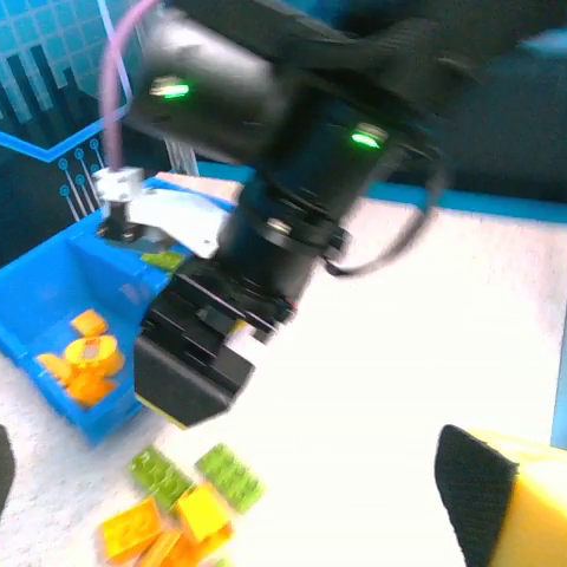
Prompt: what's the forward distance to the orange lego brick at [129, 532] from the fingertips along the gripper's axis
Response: 0.176 metres in the pointing direction.

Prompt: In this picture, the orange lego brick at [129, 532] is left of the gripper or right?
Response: Going by the photo, left.

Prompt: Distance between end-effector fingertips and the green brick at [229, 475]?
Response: Estimated at 0.354 metres.

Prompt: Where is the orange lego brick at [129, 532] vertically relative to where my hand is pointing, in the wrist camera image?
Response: Should be 0.285 metres down.

